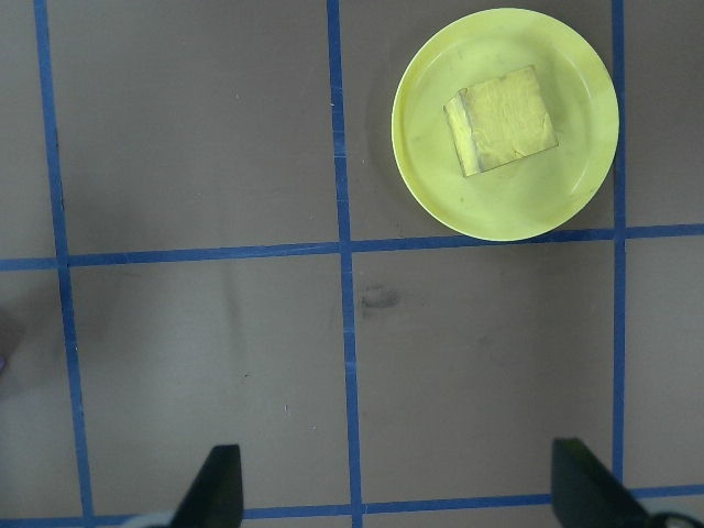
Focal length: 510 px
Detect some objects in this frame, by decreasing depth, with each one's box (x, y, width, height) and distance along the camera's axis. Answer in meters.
- yellow plate: [392, 9, 226, 232], 0.433 m
- yellow block: [443, 66, 115, 110], 0.371 m

